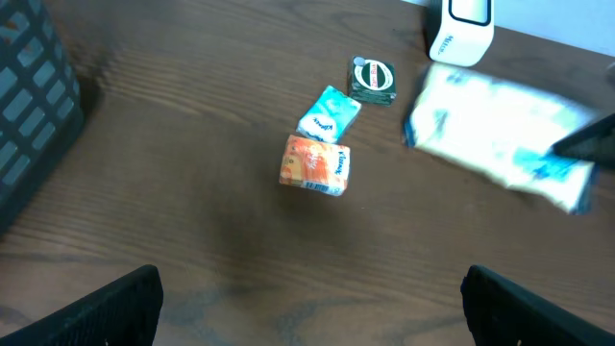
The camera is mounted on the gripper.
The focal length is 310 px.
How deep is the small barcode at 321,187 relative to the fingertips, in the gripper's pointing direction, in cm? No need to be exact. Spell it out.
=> twenty-four centimetres
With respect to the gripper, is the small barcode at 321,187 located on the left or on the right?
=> right
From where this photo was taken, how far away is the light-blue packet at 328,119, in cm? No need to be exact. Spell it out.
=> thirty-seven centimetres
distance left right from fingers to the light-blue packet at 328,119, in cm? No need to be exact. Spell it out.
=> two centimetres to the right
